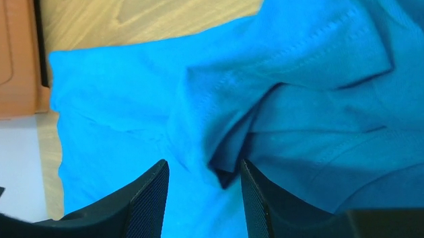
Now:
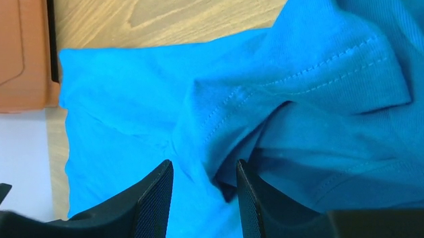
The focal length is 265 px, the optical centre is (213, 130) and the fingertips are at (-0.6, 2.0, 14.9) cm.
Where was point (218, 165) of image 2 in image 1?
[213, 151]
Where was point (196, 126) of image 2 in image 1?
[190, 112]
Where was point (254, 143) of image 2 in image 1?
[247, 127]
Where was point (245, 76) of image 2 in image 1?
[236, 59]
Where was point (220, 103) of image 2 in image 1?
[212, 88]
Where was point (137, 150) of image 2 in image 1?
[131, 146]
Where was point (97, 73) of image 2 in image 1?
[88, 73]
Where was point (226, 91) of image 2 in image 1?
[218, 76]
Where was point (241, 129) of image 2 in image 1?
[234, 112]
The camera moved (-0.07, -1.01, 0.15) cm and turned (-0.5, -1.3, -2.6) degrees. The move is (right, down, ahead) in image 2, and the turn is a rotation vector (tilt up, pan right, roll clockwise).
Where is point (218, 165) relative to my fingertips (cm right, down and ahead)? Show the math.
In image 1: (213, 151)
Lens distortion: small
Corrected for the turn = (213, 151) rotated by (0.5, 1.3, 2.6) degrees = (218, 149)
Disparity in y = 149 - 165 = -16 px
Pixels from centre = 149 - 130 = 19 px
Depth = (focal length * move down - pixels from centre * move ahead) / disparity = (265 * (-1.01) - 19 * 0.15) / (-16) = (-267.65 - 2.85) / (-16) = -270.5 / (-16) = 16.9 cm
Right of the camera = (x - centre x) * depth / focal length = (218 - 213) * 16.9 / 265 = 0.3 cm
Down from the camera = (y - centre y) * depth / focal length = (165 - 130) * 16.9 / 265 = 2.2 cm
Offset = (right, down, depth) - fingertips = (0.3, 2.2, 16.9) - (-0.6, 2.0, 14.9) = (0.9, 0.2, 2.0) cm
Would the fingertips close on that exact spot? maybe
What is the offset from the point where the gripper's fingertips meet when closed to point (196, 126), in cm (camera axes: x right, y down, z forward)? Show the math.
In image 1: (190, 112)
Lens distortion: small
Corrected for the turn = (190, 112) rotated by (0.5, 1.3, 2.6) degrees = (197, 109)
Disparity in y = 109 - 126 = -17 px
Pixels from centre = 109 - 130 = -21 px
Depth = (focal length * move down - pixels from centre * move ahead) / disparity = (265 * (-1.01) - (-21) * 0.15) / (-17) = (-267.65 - (-3.15)) / (-17) = -264.5 / (-17) = 15.6 cm
Right of the camera = (x - centre x) * depth / focal length = (196 - 213) * 15.6 / 265 = -1.0 cm
Down from the camera = (y - centre y) * depth / focal length = (126 - 130) * 15.6 / 265 = -0.2 cm
Offset = (right, down, depth) - fingertips = (-1.0, -0.2, 15.6) - (-0.6, 2.0, 14.9) = (-0.4, -2.2, 0.7) cm
Would the fingertips close on that exact spot? no
